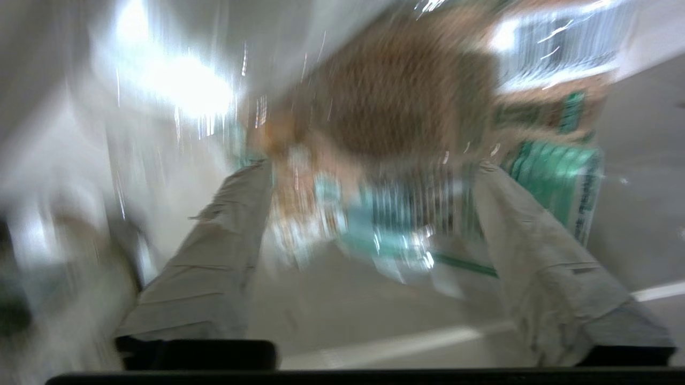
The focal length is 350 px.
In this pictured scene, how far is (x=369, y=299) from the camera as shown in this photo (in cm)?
28.5

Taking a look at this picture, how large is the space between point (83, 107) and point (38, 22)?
0.062 metres

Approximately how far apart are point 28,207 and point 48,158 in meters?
0.074

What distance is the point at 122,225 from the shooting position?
374 millimetres

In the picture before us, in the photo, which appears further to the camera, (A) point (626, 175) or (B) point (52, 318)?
(B) point (52, 318)

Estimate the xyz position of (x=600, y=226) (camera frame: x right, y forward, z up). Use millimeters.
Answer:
(155, 208, -19)

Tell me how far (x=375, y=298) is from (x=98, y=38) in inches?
10.42

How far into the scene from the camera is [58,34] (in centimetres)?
21.2

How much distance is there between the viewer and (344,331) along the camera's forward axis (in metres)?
0.281

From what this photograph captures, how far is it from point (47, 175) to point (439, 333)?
36.3cm

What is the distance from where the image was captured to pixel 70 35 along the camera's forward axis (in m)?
0.212

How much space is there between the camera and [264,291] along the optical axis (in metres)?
0.359

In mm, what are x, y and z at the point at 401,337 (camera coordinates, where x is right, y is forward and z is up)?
(42, 256, -107)

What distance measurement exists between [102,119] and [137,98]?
0.138 ft

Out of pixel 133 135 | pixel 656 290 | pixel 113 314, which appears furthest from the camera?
pixel 113 314

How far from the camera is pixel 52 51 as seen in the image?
0.719 ft

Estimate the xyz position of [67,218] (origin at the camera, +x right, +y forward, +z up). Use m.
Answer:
(-0.267, 0.330, -0.023)

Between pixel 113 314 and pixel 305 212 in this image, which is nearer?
pixel 305 212

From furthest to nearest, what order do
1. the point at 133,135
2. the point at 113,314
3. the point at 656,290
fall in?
the point at 113,314, the point at 133,135, the point at 656,290

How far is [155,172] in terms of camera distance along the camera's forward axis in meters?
0.312

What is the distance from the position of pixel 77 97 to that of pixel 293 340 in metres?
0.255

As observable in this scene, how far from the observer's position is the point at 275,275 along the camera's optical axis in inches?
14.15

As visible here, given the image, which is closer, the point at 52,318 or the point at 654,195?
the point at 654,195
